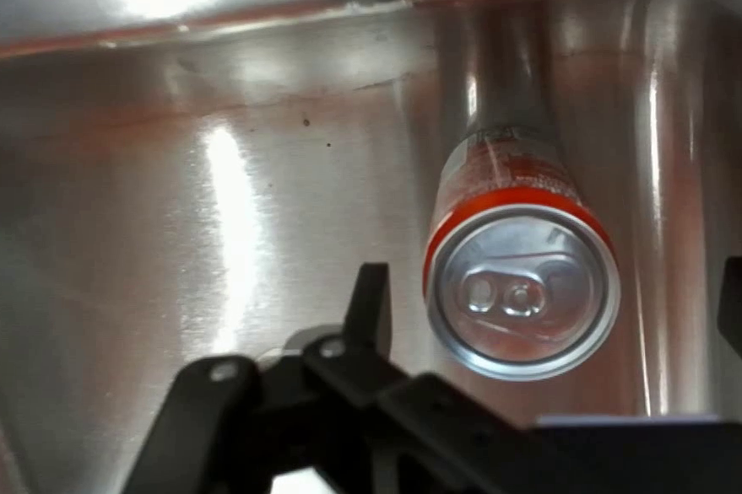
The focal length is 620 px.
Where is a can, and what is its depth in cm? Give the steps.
Location: (522, 282)
Endpoints: (425, 253), (612, 253)
Size in pixels = 612 - 425 = 187 px
Real size ≈ 4.9 cm
Distance = focal length × real size / size in pixels = 620 × 4.9 / 187 = 16.2 cm
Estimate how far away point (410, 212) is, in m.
0.27
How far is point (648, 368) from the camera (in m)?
0.28
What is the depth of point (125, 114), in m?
0.26
